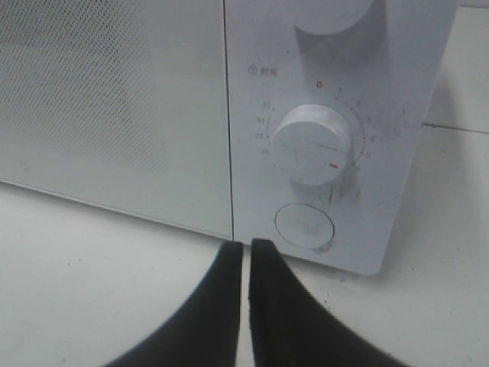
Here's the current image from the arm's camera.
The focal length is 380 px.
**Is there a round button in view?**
Yep.

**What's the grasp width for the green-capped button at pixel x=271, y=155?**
I don't see the green-capped button anywhere in the frame.

